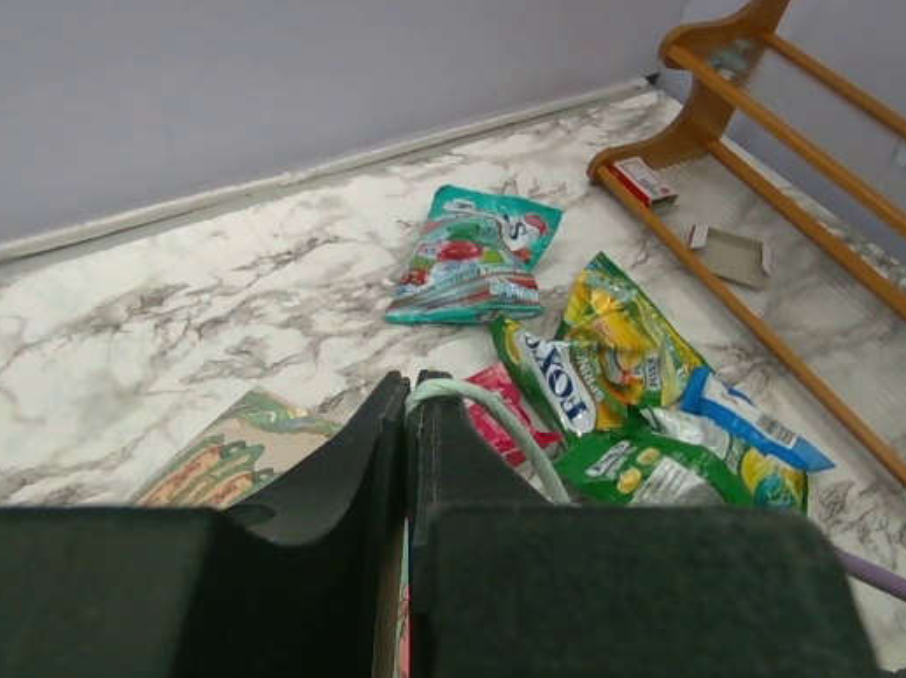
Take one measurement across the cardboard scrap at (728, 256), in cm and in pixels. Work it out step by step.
True size: about 8.6 cm
Endpoints: (688, 245), (769, 268)
Size in the image = sqrt((769 - 688)^2 + (268 - 245)^2) = 84 px
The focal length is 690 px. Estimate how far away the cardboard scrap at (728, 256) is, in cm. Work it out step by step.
Distance from the camera = focal length * true size / size in the image = 690 * 8.6 / 84 = 70.6 cm
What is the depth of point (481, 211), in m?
0.632
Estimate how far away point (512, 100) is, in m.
0.826
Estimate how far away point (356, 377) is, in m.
0.539
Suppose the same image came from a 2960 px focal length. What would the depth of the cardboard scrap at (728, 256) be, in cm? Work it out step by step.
Distance from the camera = focal length * true size / size in the image = 2960 * 8.6 / 84 = 303.0 cm
